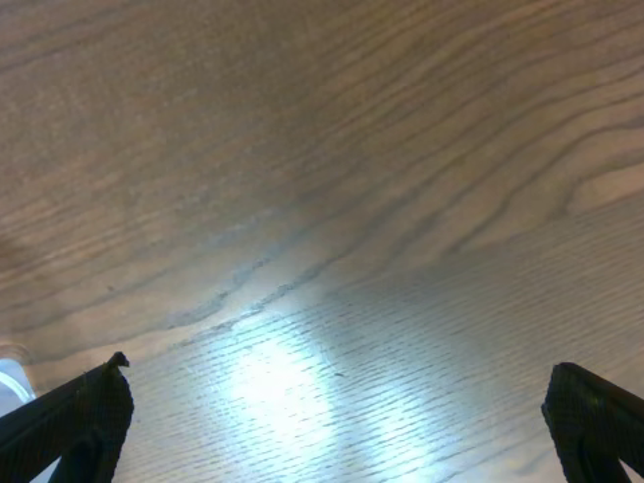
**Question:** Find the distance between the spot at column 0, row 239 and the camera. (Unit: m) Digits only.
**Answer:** 0.278

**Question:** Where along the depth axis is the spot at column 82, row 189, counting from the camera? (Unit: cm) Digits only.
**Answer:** 26.8

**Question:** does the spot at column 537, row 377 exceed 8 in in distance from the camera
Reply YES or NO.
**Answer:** YES

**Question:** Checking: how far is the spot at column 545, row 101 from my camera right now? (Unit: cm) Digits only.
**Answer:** 24.6

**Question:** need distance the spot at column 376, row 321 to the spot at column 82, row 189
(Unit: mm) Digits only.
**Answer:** 201

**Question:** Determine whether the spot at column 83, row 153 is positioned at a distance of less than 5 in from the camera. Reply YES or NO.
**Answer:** NO

